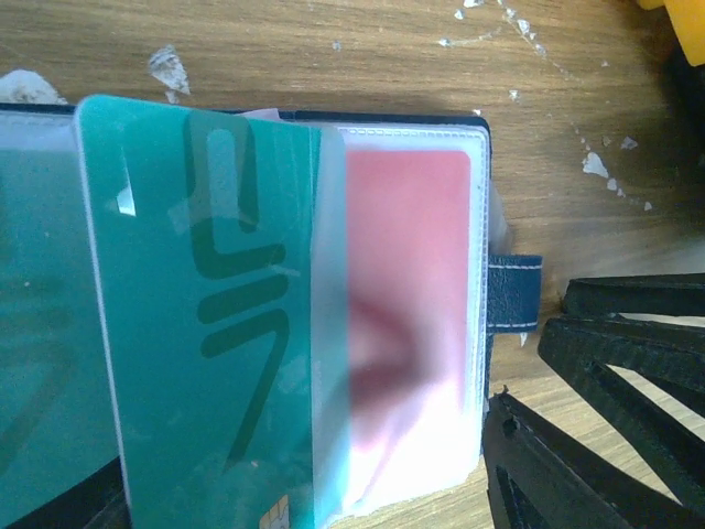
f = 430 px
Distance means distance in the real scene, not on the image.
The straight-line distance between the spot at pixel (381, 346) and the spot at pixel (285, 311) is 3 cm.
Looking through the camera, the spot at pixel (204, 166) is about 6 cm away.
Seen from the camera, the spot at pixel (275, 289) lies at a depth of 8 cm.
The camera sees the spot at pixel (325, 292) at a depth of 9 cm.
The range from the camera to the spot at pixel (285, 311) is 8 cm.
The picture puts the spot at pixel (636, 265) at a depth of 16 cm.
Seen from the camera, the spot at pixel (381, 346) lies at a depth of 10 cm.
